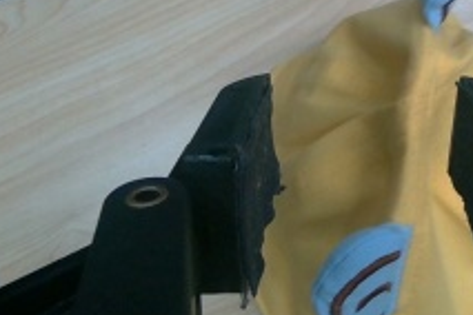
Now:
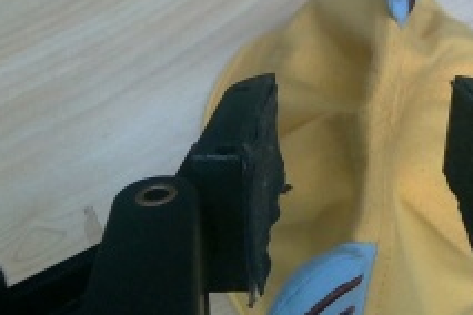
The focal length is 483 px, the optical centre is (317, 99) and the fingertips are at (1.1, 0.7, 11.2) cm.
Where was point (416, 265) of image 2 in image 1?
[446, 256]
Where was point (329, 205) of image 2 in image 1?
[365, 195]
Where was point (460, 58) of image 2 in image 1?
out of view
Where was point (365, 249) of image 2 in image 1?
[403, 228]
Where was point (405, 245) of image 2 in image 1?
[436, 234]
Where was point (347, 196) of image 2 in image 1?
[383, 186]
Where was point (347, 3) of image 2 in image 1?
[382, 18]
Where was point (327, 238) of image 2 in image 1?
[364, 222]
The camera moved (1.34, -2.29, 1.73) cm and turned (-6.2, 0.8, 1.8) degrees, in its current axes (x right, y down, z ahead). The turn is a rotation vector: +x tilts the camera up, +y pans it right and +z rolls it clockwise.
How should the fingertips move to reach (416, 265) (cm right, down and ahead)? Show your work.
Match in image 1: (446, 256)
Lens distortion: small
Corrected for the turn = (446, 256) rotated by (6.2, -0.8, -1.8) degrees = (439, 196)
Parallax in y = 196 - 265 = -69 px
Pixels from centre = 196 - 99 = 97 px
Depth = (focal length × move down - pixels from centre × move ahead) / parallax = (483 × (-2.29) - 97 × 1.73) / (-69) = (-1106.07 - 167.81) / (-69) = -1273.88 / (-69) = 18.5 cm
Right of the camera = (x - centre x) × depth / focal length = (416 - 317) × 18.5 / 483 = 3.8 cm
Down from the camera = (y - centre y) × depth / focal length = (265 - 99) × 18.5 / 483 = 6.4 cm
From the fingertips = (right, down, depth) - fingertips = (3.8, 6.4, 18.5) - (1.1, 0.7, 11.2) = (2.7, 5.7, 7.3) cm
Between the fingers? no
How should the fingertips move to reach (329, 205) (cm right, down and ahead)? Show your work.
Match in image 1: (365, 195)
Lens distortion: small
Corrected for the turn = (365, 195) rotated by (6.2, -0.8, -1.8) degrees = (360, 140)
Parallax in y = 140 - 205 = -65 px
Pixels from centre = 140 - 99 = 41 px
Depth = (focal length × move down - pixels from centre × move ahead) / parallax = (483 × (-2.29) - 41 × 1.73) / (-65) = (-1106.07 - 70.93) / (-65) = -1177 / (-65) = 18.1 cm
Right of the camera = (x - centre x) × depth / focal length = (329 - 317) × 18.1 / 483 = 0.4 cm
Down from the camera = (y - centre y) × depth / focal length = (205 - 99) × 18.1 / 483 = 4.0 cm
From the fingertips = (right, down, depth) - fingertips = (0.4, 4.0, 18.1) - (1.1, 0.7, 11.2) = (-0.7, 3.3, 6.9) cm
Between the fingers? no
